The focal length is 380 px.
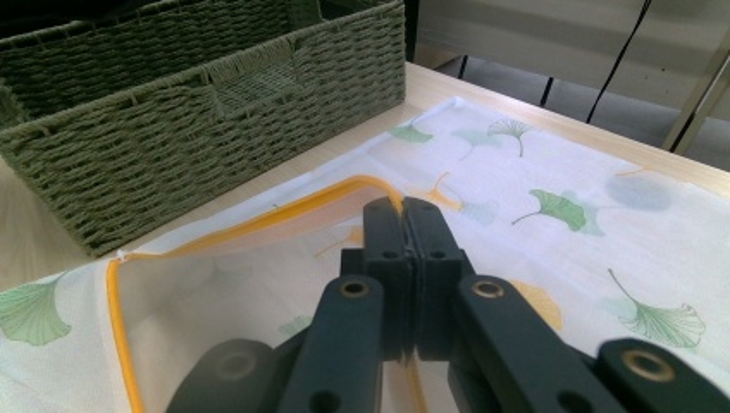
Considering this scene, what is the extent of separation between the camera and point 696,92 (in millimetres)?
1116

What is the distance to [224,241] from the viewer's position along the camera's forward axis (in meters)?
0.319

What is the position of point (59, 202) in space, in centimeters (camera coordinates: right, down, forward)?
(-22.8, -0.3, 27.8)

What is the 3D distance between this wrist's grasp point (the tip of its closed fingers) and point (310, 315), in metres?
0.171

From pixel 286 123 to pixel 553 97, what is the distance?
1578mm

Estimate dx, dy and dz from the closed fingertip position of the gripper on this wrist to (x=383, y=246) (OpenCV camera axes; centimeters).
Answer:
(-0.5, 0.3, -2.7)

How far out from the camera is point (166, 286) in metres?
0.286

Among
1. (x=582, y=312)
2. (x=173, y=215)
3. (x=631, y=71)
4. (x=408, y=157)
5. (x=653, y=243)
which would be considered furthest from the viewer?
(x=631, y=71)

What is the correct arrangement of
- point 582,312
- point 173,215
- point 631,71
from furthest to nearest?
point 631,71, point 173,215, point 582,312

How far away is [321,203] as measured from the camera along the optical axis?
1.120 feet

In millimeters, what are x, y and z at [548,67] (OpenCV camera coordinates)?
(662, -497, 1340)

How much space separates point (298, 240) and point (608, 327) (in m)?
0.232

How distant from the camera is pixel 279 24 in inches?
22.70

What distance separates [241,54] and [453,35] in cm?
141.3

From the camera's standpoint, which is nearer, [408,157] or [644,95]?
[408,157]

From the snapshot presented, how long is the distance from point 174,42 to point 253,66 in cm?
25.4

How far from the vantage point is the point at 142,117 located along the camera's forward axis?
287 millimetres

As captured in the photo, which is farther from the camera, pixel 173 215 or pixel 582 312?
pixel 173 215

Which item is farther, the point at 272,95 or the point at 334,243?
the point at 272,95

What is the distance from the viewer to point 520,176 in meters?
0.357

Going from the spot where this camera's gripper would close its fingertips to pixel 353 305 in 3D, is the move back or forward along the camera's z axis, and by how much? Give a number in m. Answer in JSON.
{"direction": "back", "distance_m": 0.046}

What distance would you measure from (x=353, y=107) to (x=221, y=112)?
0.152 m

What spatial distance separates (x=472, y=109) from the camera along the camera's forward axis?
45.2 centimetres

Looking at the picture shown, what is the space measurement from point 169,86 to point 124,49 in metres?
0.254

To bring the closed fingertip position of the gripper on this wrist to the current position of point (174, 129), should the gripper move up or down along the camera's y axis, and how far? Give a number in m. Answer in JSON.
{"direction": "up", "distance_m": 0.069}

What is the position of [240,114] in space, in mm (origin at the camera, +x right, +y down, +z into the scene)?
(-112, -83, 337)

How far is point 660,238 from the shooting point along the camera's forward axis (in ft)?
0.958
